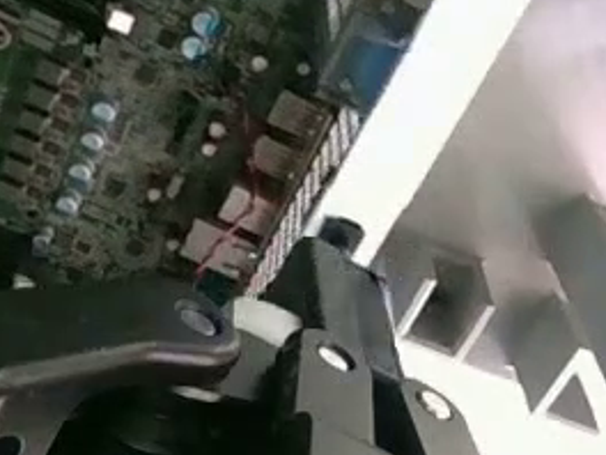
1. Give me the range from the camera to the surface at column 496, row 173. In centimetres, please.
Roughly 36.8 cm.
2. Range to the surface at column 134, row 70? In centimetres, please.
Roughly 33.8 cm.
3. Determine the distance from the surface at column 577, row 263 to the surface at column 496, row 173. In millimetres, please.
Roughly 47 mm.
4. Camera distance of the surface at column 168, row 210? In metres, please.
Roughly 0.360 m.
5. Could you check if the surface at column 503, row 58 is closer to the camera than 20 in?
Yes.
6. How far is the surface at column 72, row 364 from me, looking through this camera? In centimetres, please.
Roughly 9.6 cm.
